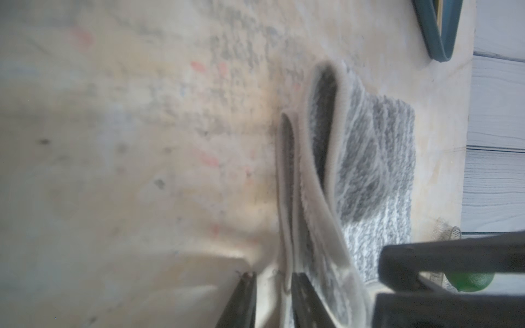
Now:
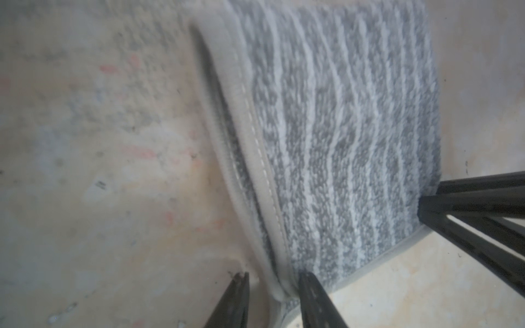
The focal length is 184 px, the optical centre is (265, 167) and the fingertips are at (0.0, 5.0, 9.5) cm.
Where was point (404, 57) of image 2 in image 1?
[404, 139]
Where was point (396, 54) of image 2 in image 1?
[401, 135]
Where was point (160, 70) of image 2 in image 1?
[241, 85]
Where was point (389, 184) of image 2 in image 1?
[377, 225]
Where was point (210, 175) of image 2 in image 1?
[257, 195]
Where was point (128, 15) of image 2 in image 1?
[228, 24]
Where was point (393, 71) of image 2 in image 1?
[398, 146]
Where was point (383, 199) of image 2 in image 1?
[372, 236]
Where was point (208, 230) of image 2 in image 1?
[243, 247]
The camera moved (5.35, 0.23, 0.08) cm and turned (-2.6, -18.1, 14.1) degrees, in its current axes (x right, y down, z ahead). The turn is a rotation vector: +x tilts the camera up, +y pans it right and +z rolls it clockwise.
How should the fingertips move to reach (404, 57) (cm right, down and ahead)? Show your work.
In image 1: (404, 139)
Lens distortion: small
Corrected for the turn = (404, 139) rotated by (2.6, 18.1, -14.1) degrees = (513, 62)
Parallax in x = 513 − 404 = 109 px
Pixels from centre = 513 − 265 = 248 px
Depth = (focal length × move right − pixels from centre × move ahead) ÷ parallax = (184 × 5.35 − 248 × 0.08) ÷ 109 = (984.4 − 19.84) ÷ 109 = 964.56 ÷ 109 = 8.8 cm
Right of the camera ≈ 6.7 cm
Down from the camera ≈ -5.0 cm
Offset = (right, down, depth) − fingertips = (6.7, -5.0, 8.8) − (0.0, 5.0, 9.5) = (6.7, -10.0, -0.7) cm
Would the fingertips close on that exact spot? no
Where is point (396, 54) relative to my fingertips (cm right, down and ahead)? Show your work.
In image 1: (401, 135)
Lens distortion: small
Corrected for the turn = (401, 135) rotated by (2.6, 18.1, -14.1) degrees = (506, 59)
Parallax in x = 506 − 396 = 110 px
Pixels from centre = 506 − 265 = 241 px
Depth = (focal length × move right − pixels from centre × move ahead) ÷ parallax = (184 × 5.35 − 241 × 0.08) ÷ 110 = (984.4 − 19.28) ÷ 110 = 965.12 ÷ 110 = 8.8 cm
Right of the camera ≈ 6.3 cm
Down from the camera ≈ -5.1 cm
Offset = (right, down, depth) − fingertips = (6.3, -5.1, 8.8) − (0.0, 5.0, 9.5) = (6.3, -10.1, -0.7) cm
Would the fingertips close on that exact spot? no
